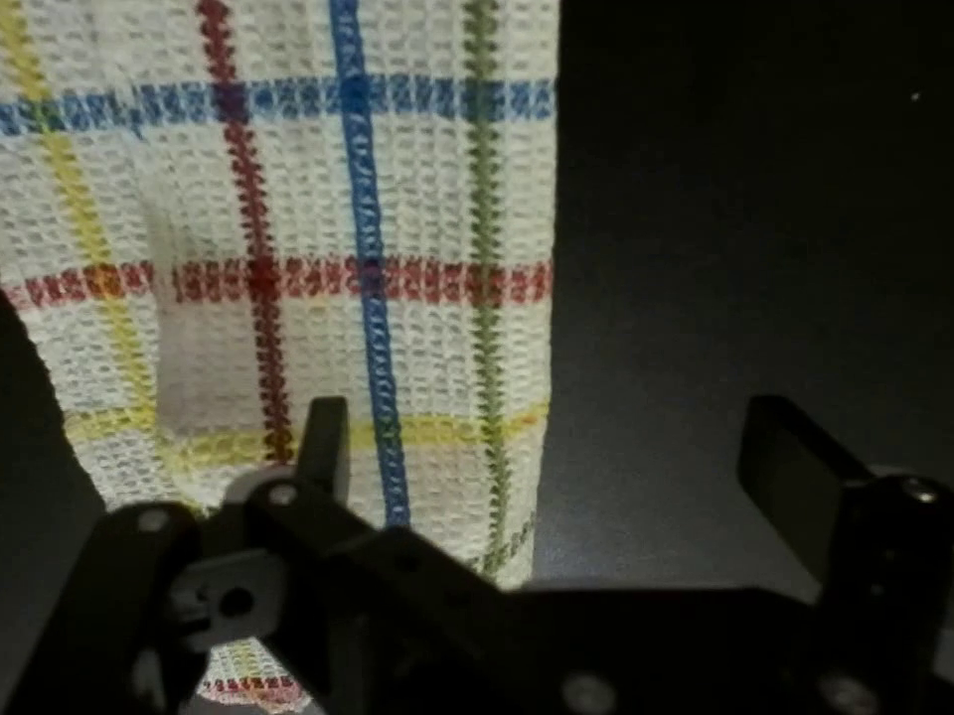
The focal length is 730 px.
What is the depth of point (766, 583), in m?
0.255
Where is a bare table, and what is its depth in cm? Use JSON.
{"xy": [717, 248], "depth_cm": 19.3}
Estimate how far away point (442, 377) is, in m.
0.191
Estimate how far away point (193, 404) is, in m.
0.192
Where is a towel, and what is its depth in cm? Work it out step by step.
Pixel: (420, 200)
Endpoints: (5, 293), (552, 293)
Size in the image = 552 − 5 = 547 px
Actual size ≈ 14.0 cm
Depth = focal length × actual size ÷ size in the image = 730 × 14.0 ÷ 547 = 18.7 cm
